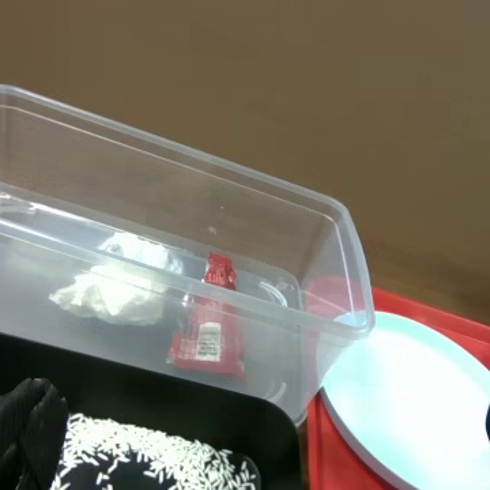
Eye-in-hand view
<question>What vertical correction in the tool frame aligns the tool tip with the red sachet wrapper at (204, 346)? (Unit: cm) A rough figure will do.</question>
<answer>down 9</answer>
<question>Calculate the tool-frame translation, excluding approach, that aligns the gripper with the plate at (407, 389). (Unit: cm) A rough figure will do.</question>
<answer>right 11, down 20</answer>
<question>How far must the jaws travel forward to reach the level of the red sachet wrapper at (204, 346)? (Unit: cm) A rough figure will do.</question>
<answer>14</answer>
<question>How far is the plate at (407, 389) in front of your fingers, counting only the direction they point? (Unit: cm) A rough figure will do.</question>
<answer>21</answer>
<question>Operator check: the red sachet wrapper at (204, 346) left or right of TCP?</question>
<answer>left</answer>
